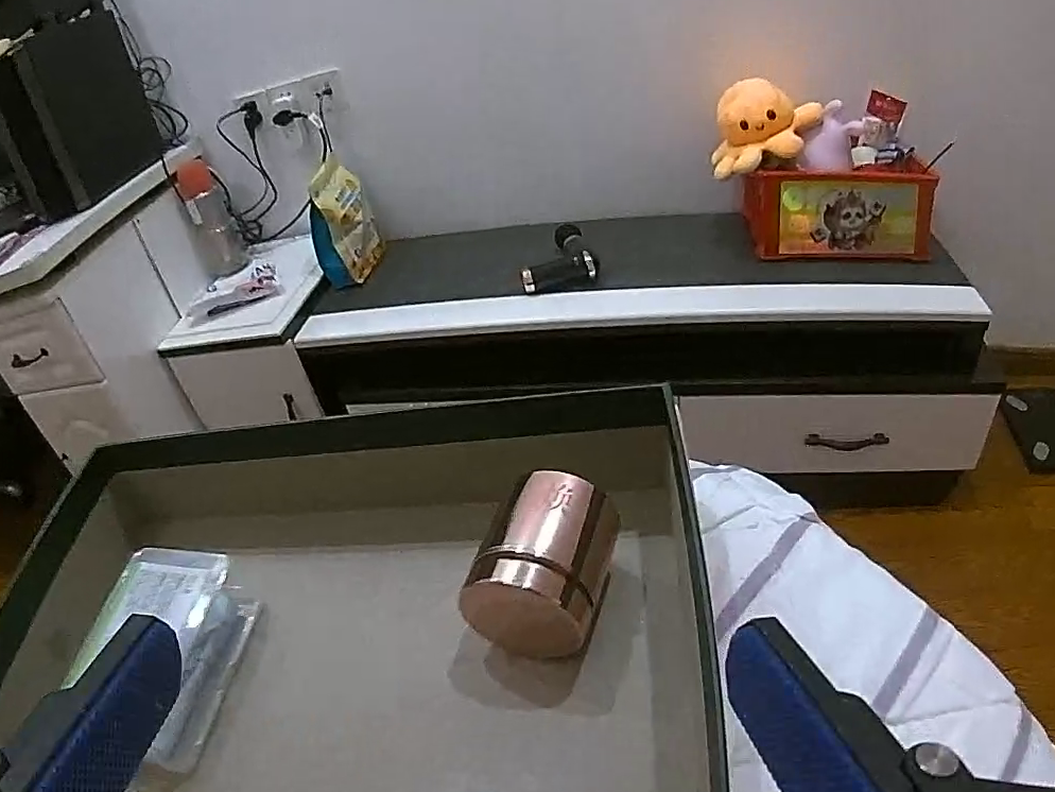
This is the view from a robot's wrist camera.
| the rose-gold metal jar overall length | 6.5cm |
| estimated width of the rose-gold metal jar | 4.4cm |
